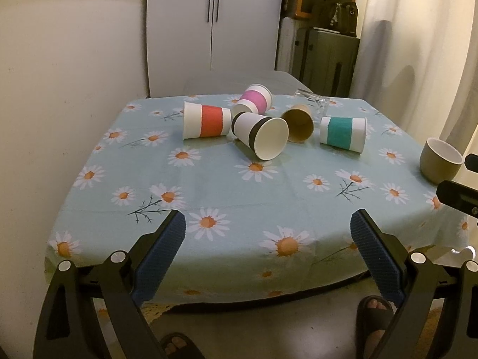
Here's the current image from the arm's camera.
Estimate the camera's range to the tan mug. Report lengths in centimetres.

32.8

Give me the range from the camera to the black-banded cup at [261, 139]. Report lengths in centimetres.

35.2

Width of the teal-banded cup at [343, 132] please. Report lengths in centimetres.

6.3

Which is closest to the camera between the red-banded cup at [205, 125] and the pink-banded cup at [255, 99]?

red-banded cup

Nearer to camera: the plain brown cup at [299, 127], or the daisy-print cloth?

daisy-print cloth

